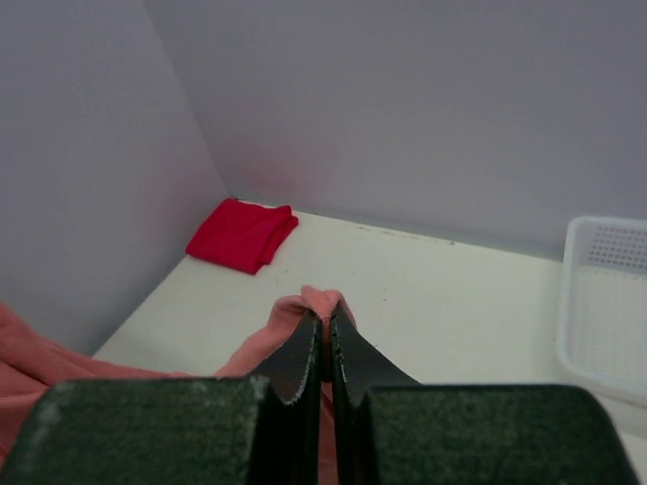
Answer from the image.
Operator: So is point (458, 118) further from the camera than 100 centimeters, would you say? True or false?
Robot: False.
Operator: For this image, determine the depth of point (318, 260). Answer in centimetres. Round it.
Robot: 97
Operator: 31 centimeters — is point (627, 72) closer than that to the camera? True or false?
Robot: False.
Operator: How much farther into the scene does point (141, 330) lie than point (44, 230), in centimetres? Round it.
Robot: 13
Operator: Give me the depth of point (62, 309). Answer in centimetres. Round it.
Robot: 86
